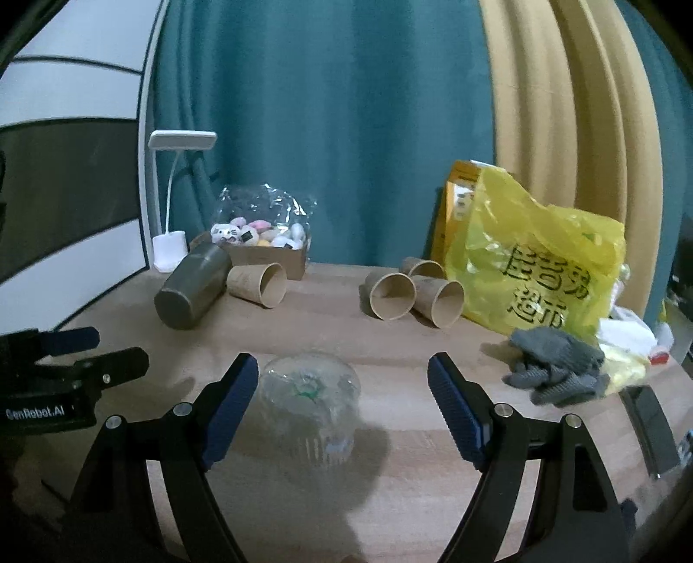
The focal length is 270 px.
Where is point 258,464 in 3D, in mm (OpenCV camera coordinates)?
(-70, 149, 176)

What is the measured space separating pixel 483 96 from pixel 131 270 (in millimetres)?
920

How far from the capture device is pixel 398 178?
0.527 meters

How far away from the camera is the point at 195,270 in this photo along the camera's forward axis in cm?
36.0

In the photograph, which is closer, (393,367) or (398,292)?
(393,367)

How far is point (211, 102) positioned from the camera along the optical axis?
0.474m

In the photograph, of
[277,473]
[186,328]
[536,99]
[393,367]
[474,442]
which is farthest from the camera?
[536,99]

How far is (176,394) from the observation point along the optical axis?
22.9cm

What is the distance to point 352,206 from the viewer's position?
600mm

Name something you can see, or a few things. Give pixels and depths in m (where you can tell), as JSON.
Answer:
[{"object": "yellow plastic bag", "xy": [542, 260], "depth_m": 0.340}, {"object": "wooden table", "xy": [411, 485], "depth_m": 0.164}, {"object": "clear plastic cup", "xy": [310, 405]}]

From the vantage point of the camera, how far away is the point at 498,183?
13.64 inches

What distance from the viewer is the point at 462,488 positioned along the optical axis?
0.154m

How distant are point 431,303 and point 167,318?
382 mm

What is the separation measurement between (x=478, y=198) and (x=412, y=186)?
0.177 meters

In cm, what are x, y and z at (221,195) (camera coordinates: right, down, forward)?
(-27.6, -20.2, 54.2)

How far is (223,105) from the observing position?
47.9cm

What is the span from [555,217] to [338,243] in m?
0.471

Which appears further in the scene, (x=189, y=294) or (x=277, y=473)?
(x=189, y=294)
